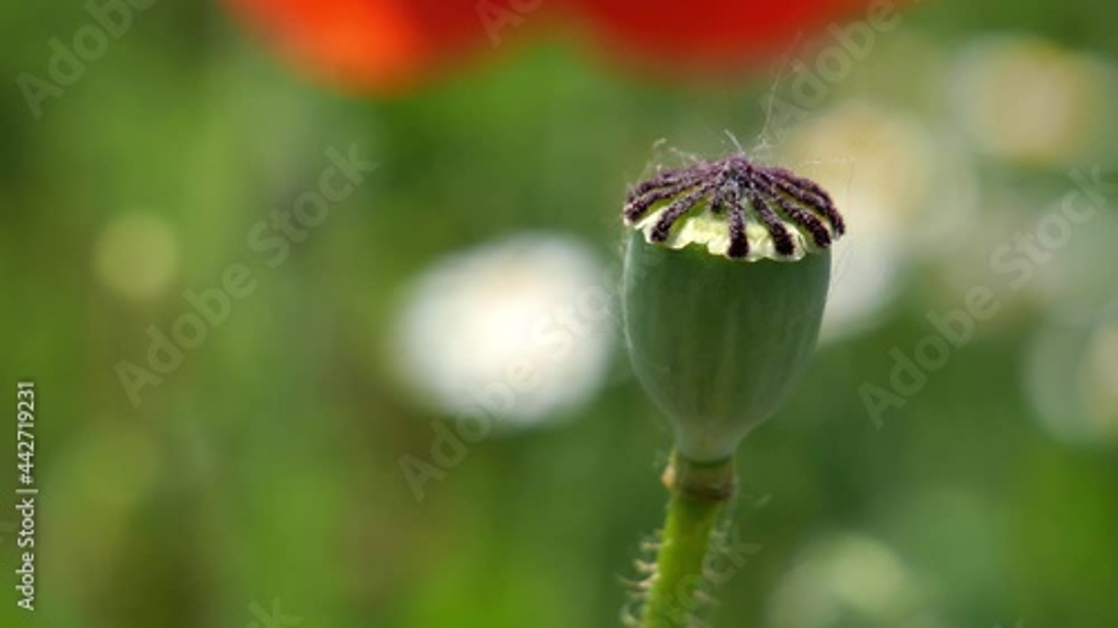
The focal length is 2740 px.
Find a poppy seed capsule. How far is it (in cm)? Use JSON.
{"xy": [725, 293], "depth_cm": 15.1}
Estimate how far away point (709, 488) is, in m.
0.155
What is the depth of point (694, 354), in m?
0.152
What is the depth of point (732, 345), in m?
0.152
